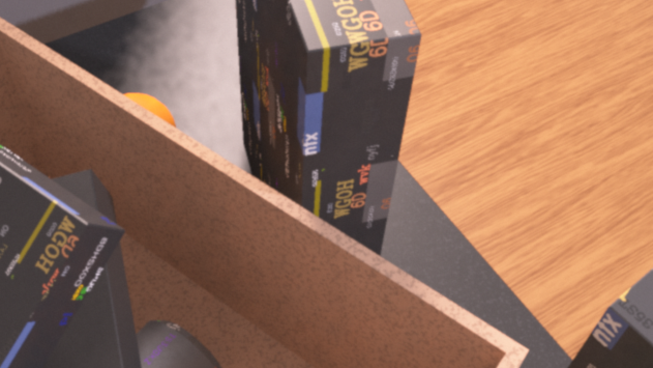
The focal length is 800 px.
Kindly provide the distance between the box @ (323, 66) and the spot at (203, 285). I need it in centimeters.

27.8

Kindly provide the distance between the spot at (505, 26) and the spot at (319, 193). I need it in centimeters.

145.5

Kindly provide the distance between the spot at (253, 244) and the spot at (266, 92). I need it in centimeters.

9.6

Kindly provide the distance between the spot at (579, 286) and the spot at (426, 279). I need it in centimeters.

86.0

